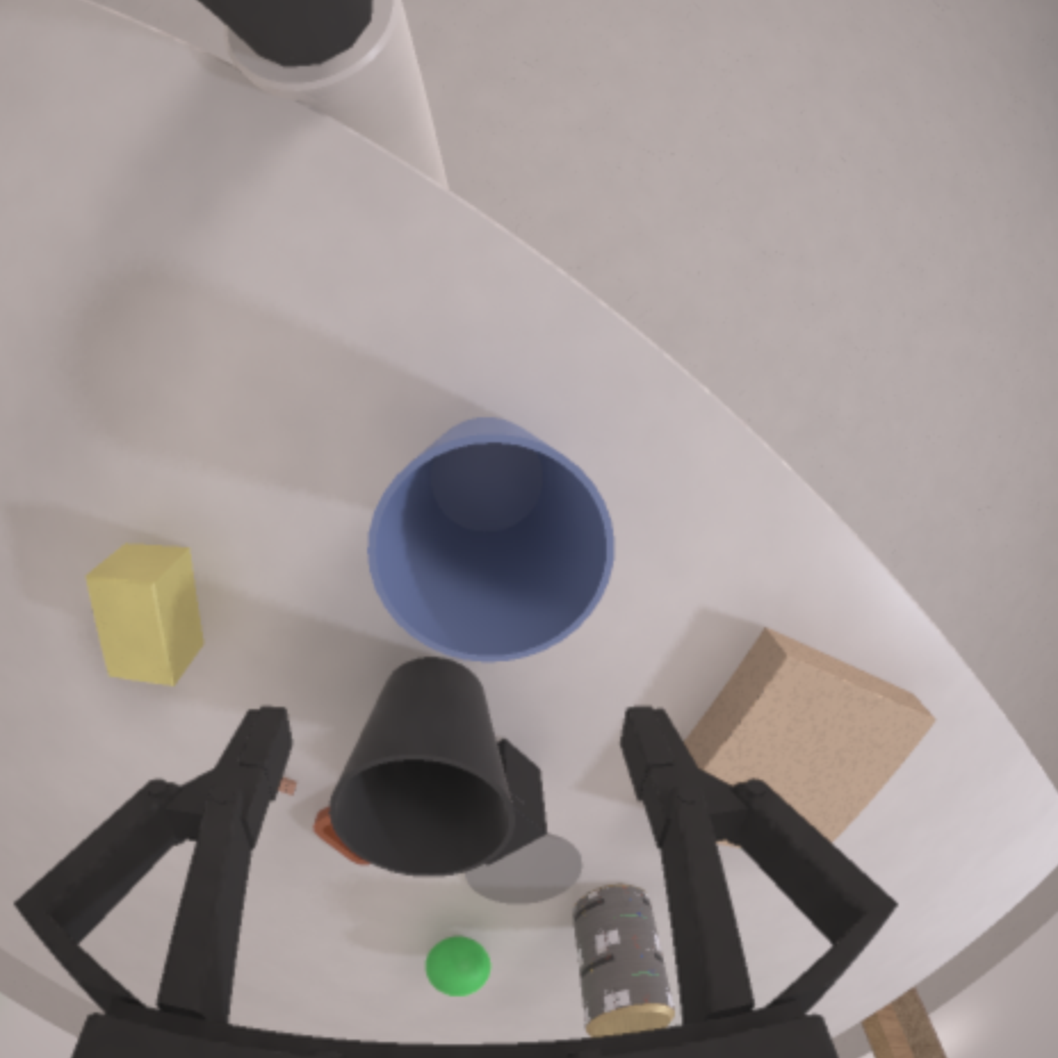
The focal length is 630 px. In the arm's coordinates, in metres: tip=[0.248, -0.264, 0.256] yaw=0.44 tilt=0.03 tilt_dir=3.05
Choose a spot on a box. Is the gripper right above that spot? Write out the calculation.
Box: pixel (808, 730)
Spot straight below the gripper: (467, 487)
Error right in the image ≈ 0.217 m
Error up in the image ≈ -0.147 m
Image right, in the arm's axes = (cos(yaw), sin(yaw)) = (cos(0.44), sin(0.44)) = (0.905, 0.426)
Image up, in the arm's axes = (-sin(yaw), cos(yaw)) = (-0.426, 0.905)
Move = error right * image right + error up * image up = 0.217 * (0.905, 0.426) + (-0.147) * (-0.426, 0.905) = (0.259, -0.041) m
Target = tip + move = (0.248, -0.264) + (0.259, -0.041) = (0.507, -0.305) m
Distance to move = sqrt(0.259^2 + (-0.041)^2) = 0.262 m
Lined up (within 0.02 m)? 0.262 >= 0.02, so no
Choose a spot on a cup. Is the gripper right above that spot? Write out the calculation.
Cup: pixel (491, 543)
Spot straight below the gripper: (467, 487)
Error right in the image ≈ 0.012 m
Error up in the image ≈ -0.026 m
Image right, in the arm's axes = (cos(yaw), sin(yaw)) = (cos(0.44), sin(0.44)) = (0.905, 0.426)
Image up, in the arm's axes = (-sin(yaw), cos(yaw)) = (-0.426, 0.905)
Move = error right * image right + error up * image up = 0.012 * (0.905, 0.426) + (-0.026) * (-0.426, 0.905) = (0.022, -0.018) m
Target = tip + move = (0.248, -0.264) + (0.022, -0.018) = (0.270, -0.282) m
Distance to move = sqrt(0.022^2 + (-0.018)^2) = 0.028 m
Lined up (within 0.02 m)? 0.028 >= 0.02, so no
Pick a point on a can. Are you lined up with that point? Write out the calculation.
Can: pixel (621, 963)
Spot straight below the gripper: (467, 487)
Error right in the image ≈ 0.114 m
Error up in the image ≈ -0.330 m
Image right, in the arm's axes = (cos(yaw), sin(yaw)) = (cos(0.44), sin(0.44)) = (0.905, 0.426)
Image up, in the arm's axes = (-sin(yaw), cos(yaw)) = (-0.426, 0.905)
Move = error right * image right + error up * image up = 0.114 * (0.905, 0.426) + (-0.330) * (-0.426, 0.905) = (0.244, -0.250) m
Target = tip + move = (0.248, -0.264) + (0.244, -0.250) = (0.492, -0.514) m
Distance to move = sqrt(0.244^2 + (-0.250)^2) = 0.349 m
Lined up (within 0.02 m)? 0.349 >= 0.02, so no
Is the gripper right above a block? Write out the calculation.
Block: pixel (147, 612)
Spot straight below the gripper: (467, 487)
Error right in the image ≈ -0.170 m
Error up in the image ≈ -0.054 m
Image right, in the arm's axes = (cos(yaw), sin(yaw)) = (cos(0.44), sin(0.44)) = (0.905, 0.426)
Image up, in the arm's axes = (-sin(yaw), cos(yaw)) = (-0.426, 0.905)
Move = error right * image right + error up * image up = -0.170 * (0.905, 0.426) + (-0.054) * (-0.426, 0.905) = (-0.131, -0.121) m
Target = tip + move = (0.248, -0.264) + (-0.131, -0.121) = (0.117, -0.385) m
Distance to move = sqrt((-0.131)^2 + (-0.121)^2) = 0.178 m
Lined up (within 0.02 m)? 0.178 >= 0.02, so no
